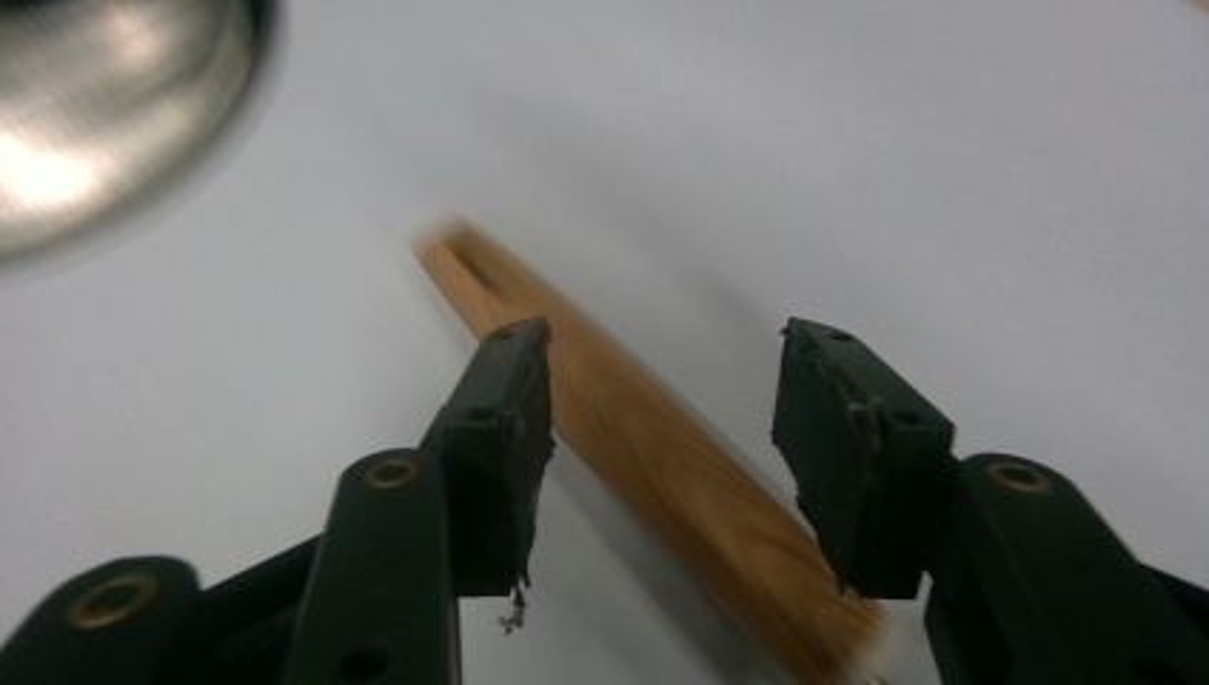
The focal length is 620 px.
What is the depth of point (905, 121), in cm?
17.3
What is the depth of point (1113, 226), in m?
0.163
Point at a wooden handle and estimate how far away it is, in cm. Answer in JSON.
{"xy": [623, 423], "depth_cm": 13.0}
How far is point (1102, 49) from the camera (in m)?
0.185
